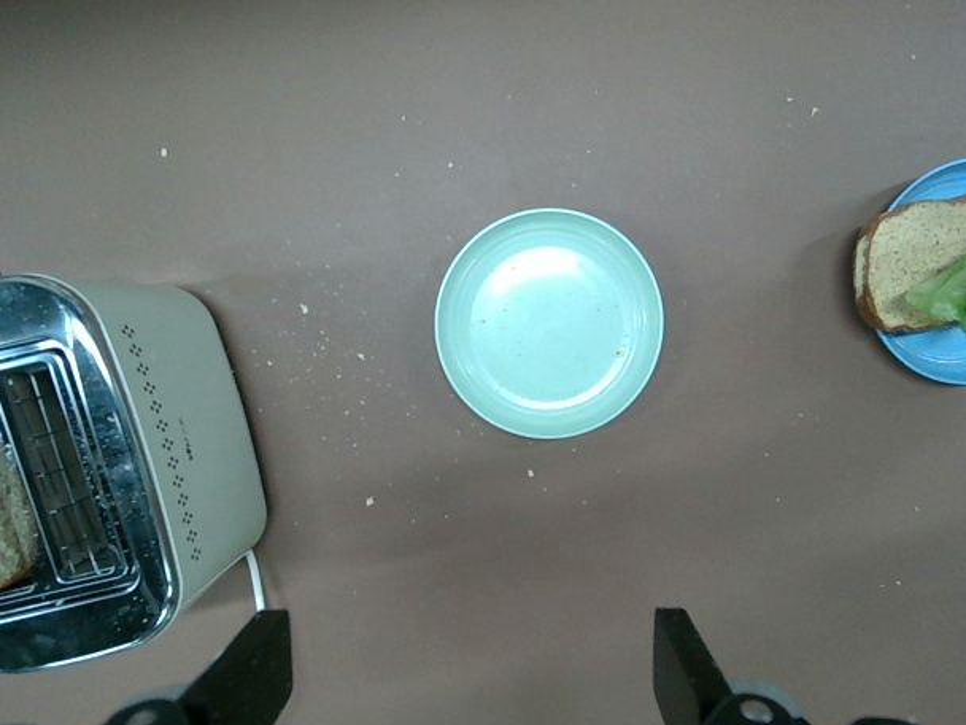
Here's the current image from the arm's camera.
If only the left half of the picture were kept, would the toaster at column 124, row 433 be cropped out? no
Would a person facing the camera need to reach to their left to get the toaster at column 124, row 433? no
